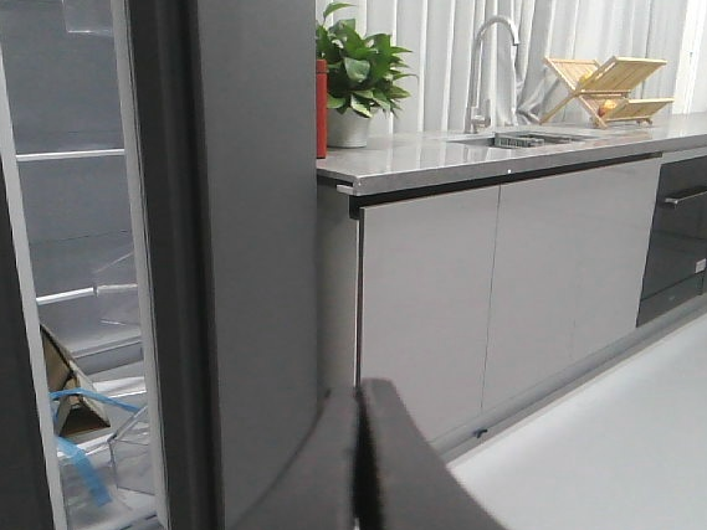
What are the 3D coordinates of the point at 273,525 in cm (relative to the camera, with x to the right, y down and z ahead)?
(-0.9, 3.0, 7.0)

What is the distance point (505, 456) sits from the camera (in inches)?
65.31

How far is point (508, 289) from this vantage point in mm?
1790

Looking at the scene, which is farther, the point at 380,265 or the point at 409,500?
the point at 380,265

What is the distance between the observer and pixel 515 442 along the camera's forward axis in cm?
171.3

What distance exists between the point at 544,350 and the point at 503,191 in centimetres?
60.5

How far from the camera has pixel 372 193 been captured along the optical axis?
1.296 metres

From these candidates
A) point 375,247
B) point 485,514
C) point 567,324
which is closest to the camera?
point 485,514

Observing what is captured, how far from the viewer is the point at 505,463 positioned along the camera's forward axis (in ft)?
5.350

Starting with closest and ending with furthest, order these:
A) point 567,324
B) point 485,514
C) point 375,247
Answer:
point 485,514 < point 375,247 < point 567,324

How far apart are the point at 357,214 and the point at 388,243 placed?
0.145 metres

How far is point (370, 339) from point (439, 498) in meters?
1.359

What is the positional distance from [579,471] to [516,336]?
0.414 metres

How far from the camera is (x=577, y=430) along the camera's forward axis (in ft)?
5.833

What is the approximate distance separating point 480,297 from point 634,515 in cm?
64.2

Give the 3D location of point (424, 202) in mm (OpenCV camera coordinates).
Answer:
(173, -151, 1474)

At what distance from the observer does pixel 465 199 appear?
157.9 centimetres

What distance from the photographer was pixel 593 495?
153.0 cm

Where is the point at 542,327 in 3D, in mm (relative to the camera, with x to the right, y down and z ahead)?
(604, 198, 1943)

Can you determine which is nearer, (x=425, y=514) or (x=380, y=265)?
(x=425, y=514)

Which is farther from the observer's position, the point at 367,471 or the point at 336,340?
the point at 336,340

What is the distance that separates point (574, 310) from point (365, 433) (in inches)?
83.13

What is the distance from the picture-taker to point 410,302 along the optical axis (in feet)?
4.925
